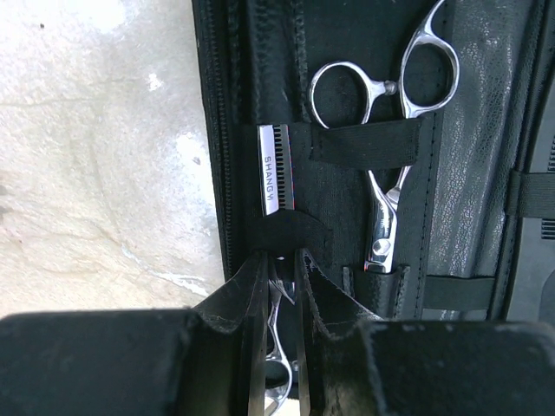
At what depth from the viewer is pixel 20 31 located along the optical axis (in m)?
0.124

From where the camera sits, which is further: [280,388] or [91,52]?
[280,388]

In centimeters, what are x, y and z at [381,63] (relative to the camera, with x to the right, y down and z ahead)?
(3.6, -5.5, 12.4)

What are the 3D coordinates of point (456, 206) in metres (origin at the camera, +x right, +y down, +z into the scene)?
(0.074, -0.003, 0.145)

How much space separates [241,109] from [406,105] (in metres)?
0.061

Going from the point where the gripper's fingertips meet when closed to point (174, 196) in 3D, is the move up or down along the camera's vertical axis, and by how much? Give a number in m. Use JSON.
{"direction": "up", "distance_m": 0.025}

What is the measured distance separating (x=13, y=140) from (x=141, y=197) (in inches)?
2.14

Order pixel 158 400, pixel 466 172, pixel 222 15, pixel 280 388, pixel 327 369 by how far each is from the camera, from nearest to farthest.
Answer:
1. pixel 158 400
2. pixel 327 369
3. pixel 222 15
4. pixel 466 172
5. pixel 280 388

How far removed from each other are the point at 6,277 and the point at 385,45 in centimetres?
19.3

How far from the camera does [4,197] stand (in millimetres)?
144

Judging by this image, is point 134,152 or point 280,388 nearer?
point 134,152

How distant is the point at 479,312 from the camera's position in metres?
0.184

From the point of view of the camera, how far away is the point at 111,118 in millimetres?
135

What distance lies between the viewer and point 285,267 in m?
0.149

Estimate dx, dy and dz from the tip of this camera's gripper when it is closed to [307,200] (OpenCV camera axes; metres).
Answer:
(0.011, -0.023, -0.008)

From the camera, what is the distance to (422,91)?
0.415ft

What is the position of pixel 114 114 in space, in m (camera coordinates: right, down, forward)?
(-0.068, -0.039, 0.135)

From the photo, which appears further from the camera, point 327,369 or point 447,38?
point 447,38

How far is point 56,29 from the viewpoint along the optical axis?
124 mm

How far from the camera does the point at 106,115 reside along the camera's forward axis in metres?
0.135

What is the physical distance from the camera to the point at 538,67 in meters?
0.124

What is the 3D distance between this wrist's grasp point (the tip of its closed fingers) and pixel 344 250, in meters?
0.028

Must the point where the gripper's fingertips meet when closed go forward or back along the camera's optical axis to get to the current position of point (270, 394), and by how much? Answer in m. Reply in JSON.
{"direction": "forward", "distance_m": 0.023}

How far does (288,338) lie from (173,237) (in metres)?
0.072

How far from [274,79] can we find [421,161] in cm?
6.6

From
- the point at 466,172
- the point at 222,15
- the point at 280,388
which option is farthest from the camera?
the point at 280,388

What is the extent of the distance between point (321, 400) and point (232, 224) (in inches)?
3.45
